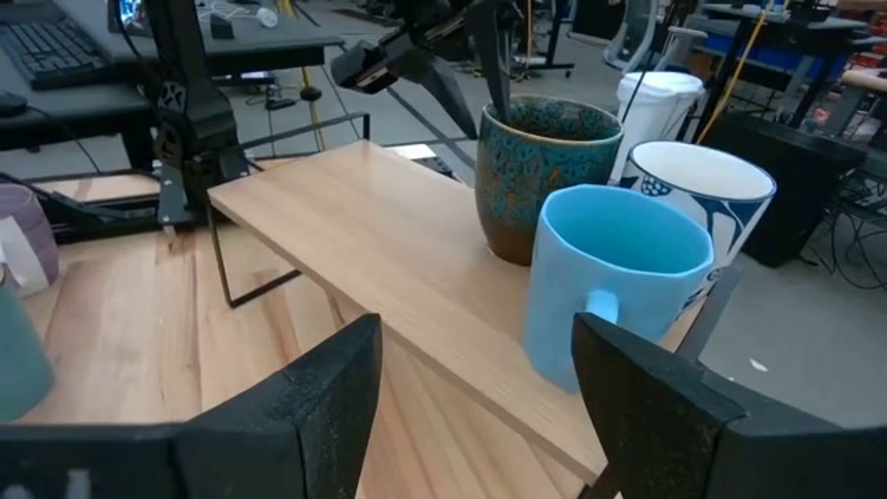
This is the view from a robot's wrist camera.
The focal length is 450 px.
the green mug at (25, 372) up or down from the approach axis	down
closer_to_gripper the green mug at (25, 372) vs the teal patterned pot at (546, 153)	teal patterned pot
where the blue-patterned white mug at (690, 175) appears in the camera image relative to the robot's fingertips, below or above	above
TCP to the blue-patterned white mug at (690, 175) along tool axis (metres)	0.171
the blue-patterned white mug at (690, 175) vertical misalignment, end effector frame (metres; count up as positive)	+0.005
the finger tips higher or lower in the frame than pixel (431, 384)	higher
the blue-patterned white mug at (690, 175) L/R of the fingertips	right
